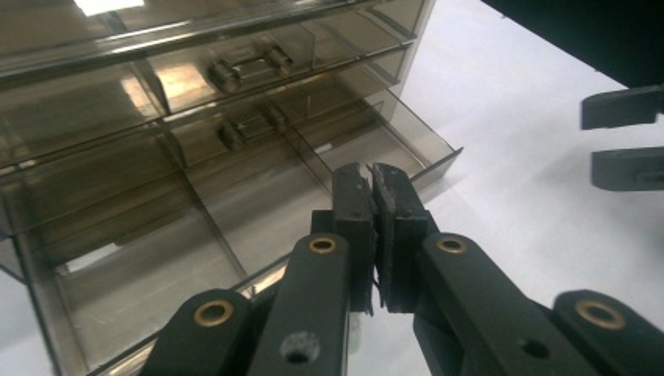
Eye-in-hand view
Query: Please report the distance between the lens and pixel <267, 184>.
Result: 0.213 m
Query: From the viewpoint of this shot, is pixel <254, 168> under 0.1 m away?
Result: No
